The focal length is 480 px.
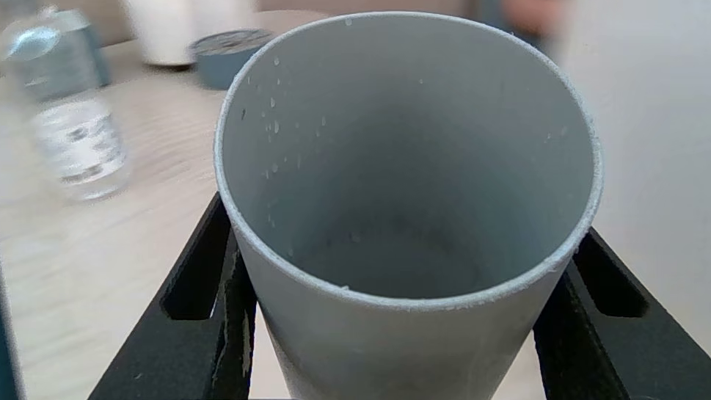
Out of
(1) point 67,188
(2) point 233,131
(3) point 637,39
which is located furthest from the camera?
(1) point 67,188

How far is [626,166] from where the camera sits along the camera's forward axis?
230 millimetres

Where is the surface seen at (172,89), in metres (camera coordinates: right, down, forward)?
(-0.290, -0.176, 0.755)

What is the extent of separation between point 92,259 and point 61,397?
0.474 ft

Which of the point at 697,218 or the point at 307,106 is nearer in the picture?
the point at 307,106

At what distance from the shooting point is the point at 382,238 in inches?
6.26

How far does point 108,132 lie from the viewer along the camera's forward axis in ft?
1.60

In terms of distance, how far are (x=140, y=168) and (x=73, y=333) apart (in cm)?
24.5

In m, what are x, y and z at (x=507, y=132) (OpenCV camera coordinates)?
(0.036, -0.016, 0.115)

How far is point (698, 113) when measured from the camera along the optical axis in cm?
20.0

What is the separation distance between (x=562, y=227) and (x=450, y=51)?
0.158ft

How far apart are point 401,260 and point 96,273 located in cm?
34.3

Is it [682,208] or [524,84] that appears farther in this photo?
[682,208]

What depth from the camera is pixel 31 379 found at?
32.2 centimetres

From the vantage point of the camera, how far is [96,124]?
1.576ft

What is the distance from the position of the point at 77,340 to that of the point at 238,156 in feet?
1.06

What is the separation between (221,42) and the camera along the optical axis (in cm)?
74.5

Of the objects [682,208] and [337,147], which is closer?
[337,147]

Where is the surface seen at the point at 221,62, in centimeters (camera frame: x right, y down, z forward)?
(-19.9, -20.5, 71.2)

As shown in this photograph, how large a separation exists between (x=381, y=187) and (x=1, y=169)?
616 mm

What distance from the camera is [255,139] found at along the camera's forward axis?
0.11 m

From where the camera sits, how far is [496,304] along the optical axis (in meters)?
0.07

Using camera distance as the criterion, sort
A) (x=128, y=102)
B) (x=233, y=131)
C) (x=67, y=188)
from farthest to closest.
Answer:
(x=128, y=102), (x=67, y=188), (x=233, y=131)
